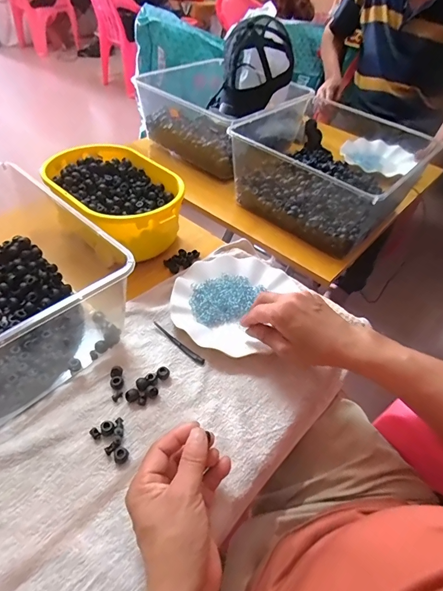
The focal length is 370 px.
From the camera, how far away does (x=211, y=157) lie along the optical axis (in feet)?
2.532

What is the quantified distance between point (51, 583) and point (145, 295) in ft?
1.098

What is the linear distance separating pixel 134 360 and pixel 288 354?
0.194 meters

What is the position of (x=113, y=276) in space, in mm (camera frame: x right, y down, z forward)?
(-107, -19, 368)

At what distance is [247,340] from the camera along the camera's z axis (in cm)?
48.5

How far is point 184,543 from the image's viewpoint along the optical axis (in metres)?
0.273

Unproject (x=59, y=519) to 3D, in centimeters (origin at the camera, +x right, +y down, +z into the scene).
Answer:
(-15.0, 20.8, 34.4)

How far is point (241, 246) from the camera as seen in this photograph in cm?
64.1

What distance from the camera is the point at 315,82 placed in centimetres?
165.4

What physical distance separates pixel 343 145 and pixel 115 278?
90.2 centimetres

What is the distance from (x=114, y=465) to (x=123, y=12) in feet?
8.290

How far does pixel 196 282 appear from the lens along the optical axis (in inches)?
21.67

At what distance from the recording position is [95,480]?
36.9 cm

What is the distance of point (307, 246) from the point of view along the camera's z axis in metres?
0.693

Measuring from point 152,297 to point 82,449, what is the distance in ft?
0.735

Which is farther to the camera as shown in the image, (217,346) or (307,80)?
(307,80)

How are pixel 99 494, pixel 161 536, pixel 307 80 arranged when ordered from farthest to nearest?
pixel 307 80 > pixel 99 494 > pixel 161 536

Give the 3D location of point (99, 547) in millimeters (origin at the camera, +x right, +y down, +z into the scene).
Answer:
(-109, 225, 332)

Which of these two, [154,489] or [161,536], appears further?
[154,489]

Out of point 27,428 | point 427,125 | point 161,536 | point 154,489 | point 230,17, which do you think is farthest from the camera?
point 230,17

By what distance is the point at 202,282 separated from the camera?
1.817 feet

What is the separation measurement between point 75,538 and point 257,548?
18.9 cm

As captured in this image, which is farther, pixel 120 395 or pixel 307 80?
pixel 307 80
